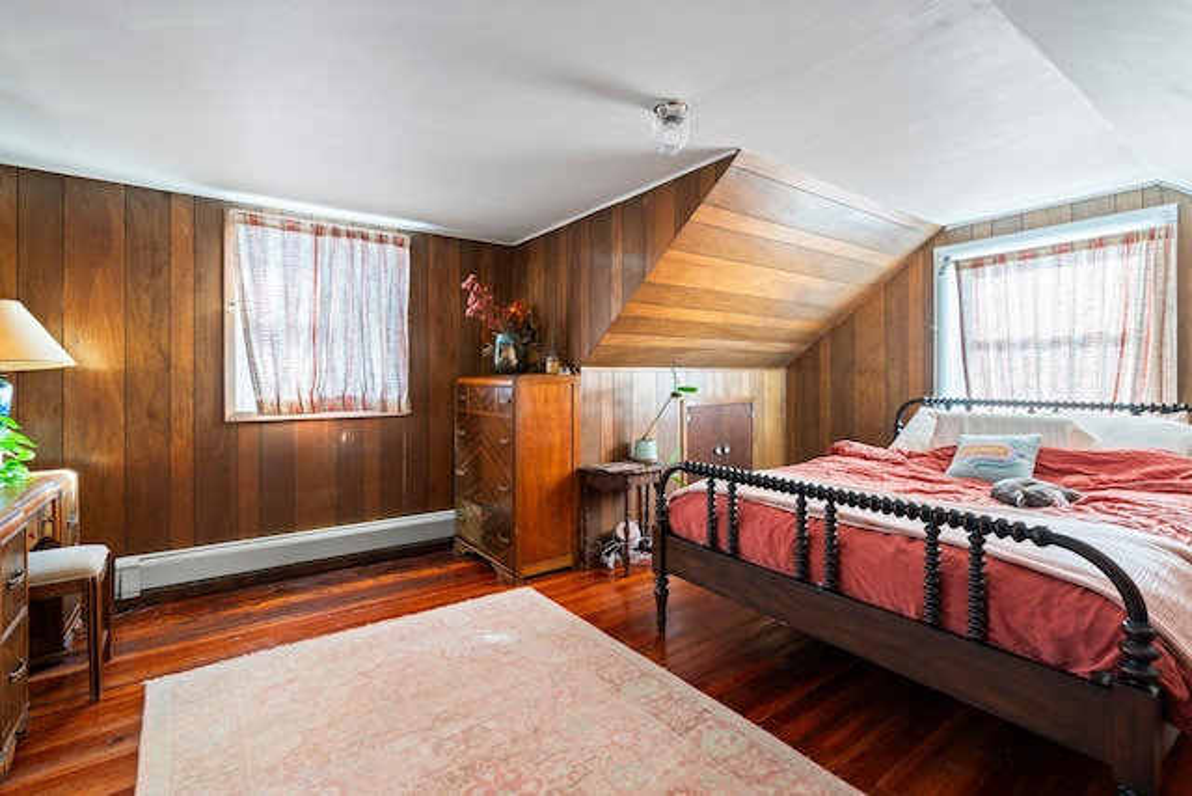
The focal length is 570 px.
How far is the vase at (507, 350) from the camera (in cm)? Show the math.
Opposite edges: (507, 331), (507, 373)
Physical span ≈ 28.3 cm
Span in the image = 373 − 331 = 42 px
Distance from the camera = focal length × physical span / span in the image = 570 × 28.3 / 42 = 384.1 cm
